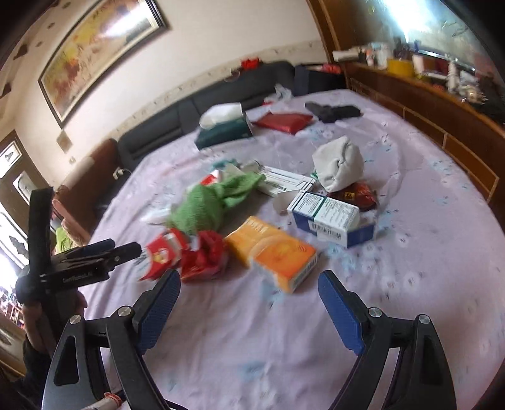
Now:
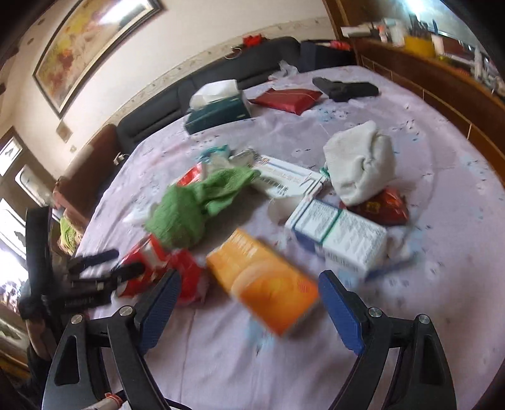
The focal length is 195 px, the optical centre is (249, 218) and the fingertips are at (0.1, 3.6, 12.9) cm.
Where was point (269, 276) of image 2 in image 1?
[277, 243]
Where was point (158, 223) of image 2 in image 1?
[185, 213]
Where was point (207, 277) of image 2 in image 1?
[227, 252]
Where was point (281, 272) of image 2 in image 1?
[286, 240]
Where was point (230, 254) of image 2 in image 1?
[245, 233]
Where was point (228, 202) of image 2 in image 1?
[242, 198]
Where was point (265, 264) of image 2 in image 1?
[274, 236]
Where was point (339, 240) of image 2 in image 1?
[325, 215]
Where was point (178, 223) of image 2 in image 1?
[203, 212]
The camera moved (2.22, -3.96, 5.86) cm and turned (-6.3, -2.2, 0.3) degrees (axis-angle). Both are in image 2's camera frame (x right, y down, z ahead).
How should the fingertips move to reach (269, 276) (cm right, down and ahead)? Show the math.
Same point in image 1: (277, 243)
Lens distortion: small
Corrected for the turn = (277, 243) rotated by (6.3, 2.2, -0.3) degrees = (285, 221)
Shift in y = 221 - 276 = -55 px
Pixels from centre = 221 - 218 = 3 px
Depth = (focal length * move down - pixels from centre * move ahead) / shift = (195 * (-3.96) - 3 * 5.86) / (-55) = (-772.2 - 17.58) / (-55) = -789.78 / (-55) = 14.4 cm
Right of the camera ~ 1.5 cm
Down from the camera ~ 4.5 cm
Offset = (right, down, depth) - fingertips = (1.5, 4.5, 14.4) - (0.1, 3.6, 12.9) = (1.4, 0.9, 1.5) cm
Between the fingers? maybe
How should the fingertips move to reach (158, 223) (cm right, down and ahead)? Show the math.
Same point in image 1: (185, 213)
Lens distortion: too large to triangulate
Estimated depth ~ 19.6 cm
Right of the camera ~ -9.8 cm
Down from the camera ~ 0.5 cm
Offset = (right, down, depth) - fingertips = (-9.8, 0.5, 19.6) - (0.1, 3.6, 12.9) = (-9.9, -3.1, 6.7) cm
Between the fingers? no
